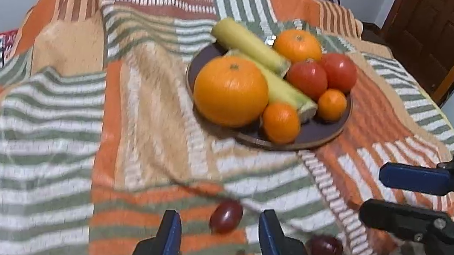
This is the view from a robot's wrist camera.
Q1. Drag the plate at 316,133 horizontally toward the nearest side edge of the frame. Which of its sides is at the back, right or left?
A1. Left

Q2. If only a small saucer is free to put one down on, which would fit on it less easily, the dark fruit at 226,215 or the firm large orange at 231,90?
A2. The firm large orange

Q3. Scanned at equal distance, which of the dark fruit at 226,215 or the firm large orange at 231,90 would fill more pixels of a time-of-flight sensor's image?
A3. The firm large orange

